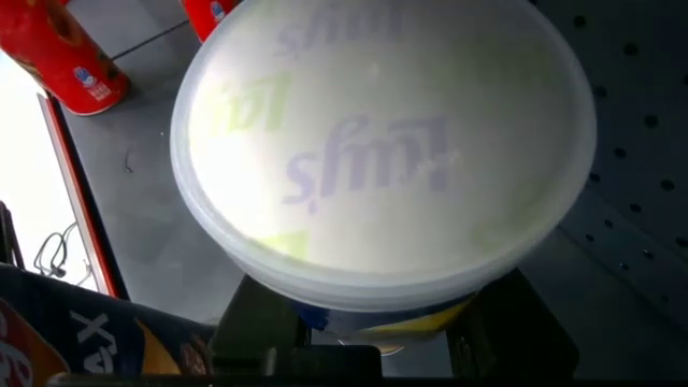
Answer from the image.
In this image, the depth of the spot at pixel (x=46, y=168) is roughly 34.8cm.
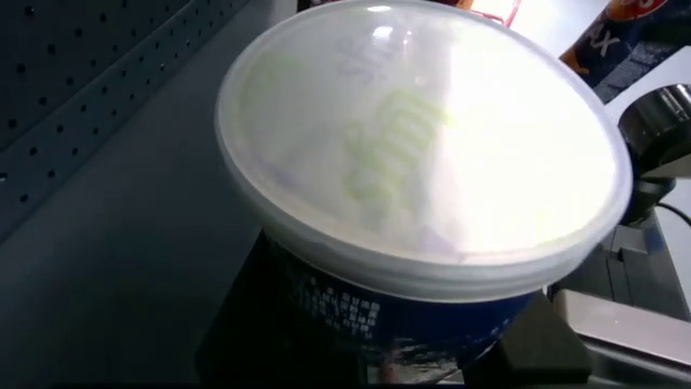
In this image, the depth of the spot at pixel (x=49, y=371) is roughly 20.2cm.
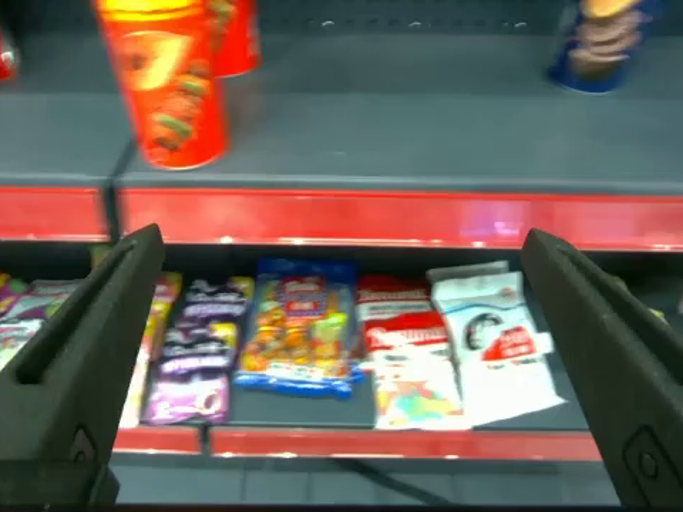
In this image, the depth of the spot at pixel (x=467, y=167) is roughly 35.7cm.
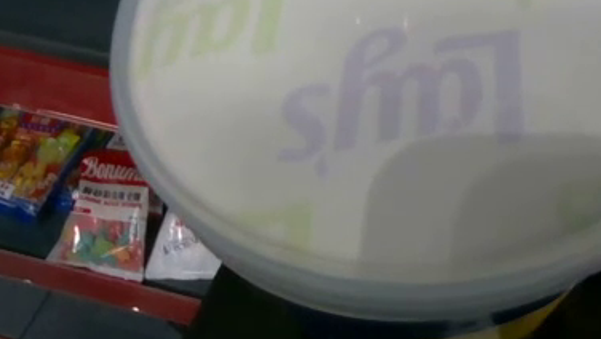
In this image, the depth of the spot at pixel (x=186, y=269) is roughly 68.7cm.
